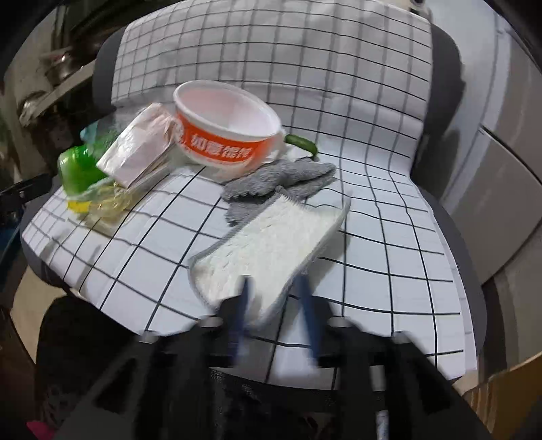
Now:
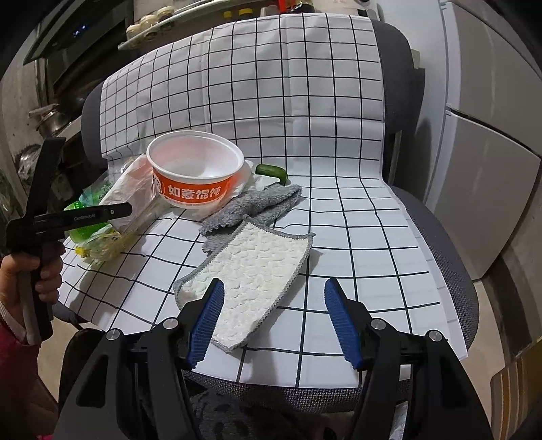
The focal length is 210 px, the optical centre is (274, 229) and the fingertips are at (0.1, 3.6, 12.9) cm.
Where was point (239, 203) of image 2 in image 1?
[273, 171]
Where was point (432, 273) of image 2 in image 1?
[456, 283]
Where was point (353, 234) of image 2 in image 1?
[385, 227]
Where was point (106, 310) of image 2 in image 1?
[99, 280]
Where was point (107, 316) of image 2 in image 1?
[99, 288]
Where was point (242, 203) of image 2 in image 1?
[276, 172]
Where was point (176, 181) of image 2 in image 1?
[204, 131]
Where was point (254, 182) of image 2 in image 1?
[285, 152]
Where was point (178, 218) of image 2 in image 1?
[195, 176]
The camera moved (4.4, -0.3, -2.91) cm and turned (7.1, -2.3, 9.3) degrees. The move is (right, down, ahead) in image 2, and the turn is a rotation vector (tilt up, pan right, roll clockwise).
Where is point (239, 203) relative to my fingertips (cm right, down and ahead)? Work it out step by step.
Same point in image 1: (273, 171)
Lens distortion: small
Corrected for the turn = (273, 171) rotated by (-7.1, 2.3, -9.3) degrees = (274, 198)
Shift in x = 274 - 239 = 35 px
Pixels from centre = 274 - 274 = 0 px
Depth = (focal length × move right - pixels from centre × move ahead) / shift = (210 × 4.4 - 0 × (-2.91)) / 35 = (924 - 0) / 35 = 924 / 35 = 26.4 cm
Right of the camera = (x - centre x) × depth / focal length = (239 - 274) × 26.4 / 210 = -4.4 cm
Down from the camera = (y - centre y) × depth / focal length = (203 - 229) × 26.4 / 210 = -3.3 cm
Offset = (right, down, depth) - fingertips = (-4.4, -3.3, 26.4) - (0.1, 3.6, 12.9) = (-4.5, -6.9, 13.5) cm
Would closing now pinch that exact spot? no
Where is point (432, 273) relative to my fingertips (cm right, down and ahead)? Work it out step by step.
Same point in image 1: (456, 283)
Lens distortion: too large to triangulate
Estimated depth ≈ 17.6 cm
Right of the camera ≈ 17.2 cm
Down from the camera ≈ 4.8 cm
Offset = (right, down, depth) - fingertips = (17.2, 4.8, 17.6) - (0.1, 3.6, 12.9) = (17.1, 1.2, 4.7) cm
Would closing now pinch that exact spot? no
